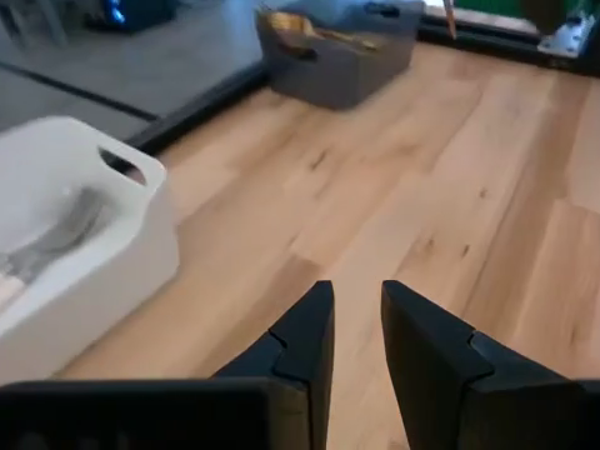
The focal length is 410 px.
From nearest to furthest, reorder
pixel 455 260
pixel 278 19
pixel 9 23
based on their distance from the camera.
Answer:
pixel 455 260 → pixel 278 19 → pixel 9 23

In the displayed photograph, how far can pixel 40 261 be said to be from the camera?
0.310 meters

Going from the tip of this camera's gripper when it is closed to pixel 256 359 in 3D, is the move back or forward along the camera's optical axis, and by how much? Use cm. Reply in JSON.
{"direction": "back", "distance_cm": 4.4}

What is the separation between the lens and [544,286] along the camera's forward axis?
28.0cm

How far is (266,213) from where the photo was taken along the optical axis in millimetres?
349

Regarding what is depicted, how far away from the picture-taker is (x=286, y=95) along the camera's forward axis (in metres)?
0.500

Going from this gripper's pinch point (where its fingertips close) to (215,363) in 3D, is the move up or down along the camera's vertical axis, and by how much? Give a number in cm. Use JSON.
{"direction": "down", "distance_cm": 6.5}

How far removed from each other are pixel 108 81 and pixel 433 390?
2.767 metres

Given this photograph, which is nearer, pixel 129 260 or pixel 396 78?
pixel 129 260

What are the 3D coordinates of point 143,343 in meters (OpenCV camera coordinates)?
(-0.100, 0.076, 0.264)

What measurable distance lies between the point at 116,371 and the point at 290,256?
5.42 inches

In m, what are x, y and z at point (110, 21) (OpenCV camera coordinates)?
(-1.351, -1.454, 2.959)

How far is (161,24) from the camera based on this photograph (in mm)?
3102

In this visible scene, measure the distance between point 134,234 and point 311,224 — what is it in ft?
0.465

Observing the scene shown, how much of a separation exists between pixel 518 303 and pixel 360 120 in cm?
26.4

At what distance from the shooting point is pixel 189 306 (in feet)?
0.929

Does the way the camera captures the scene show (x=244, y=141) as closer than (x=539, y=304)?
No

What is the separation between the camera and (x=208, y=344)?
0.858ft

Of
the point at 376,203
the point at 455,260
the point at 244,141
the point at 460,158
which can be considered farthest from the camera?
the point at 244,141

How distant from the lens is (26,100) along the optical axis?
2.309 metres

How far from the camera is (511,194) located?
13.94 inches

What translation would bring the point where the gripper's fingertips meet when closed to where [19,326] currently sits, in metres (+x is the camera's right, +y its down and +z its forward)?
(-0.159, 0.032, 0.104)

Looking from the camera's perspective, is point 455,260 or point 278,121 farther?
point 278,121

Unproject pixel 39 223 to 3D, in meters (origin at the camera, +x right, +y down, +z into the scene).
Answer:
(-0.208, -0.001, 0.332)

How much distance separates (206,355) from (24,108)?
2.539 meters

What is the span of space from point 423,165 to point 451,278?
0.456ft

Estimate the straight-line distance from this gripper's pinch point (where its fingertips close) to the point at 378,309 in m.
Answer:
0.174
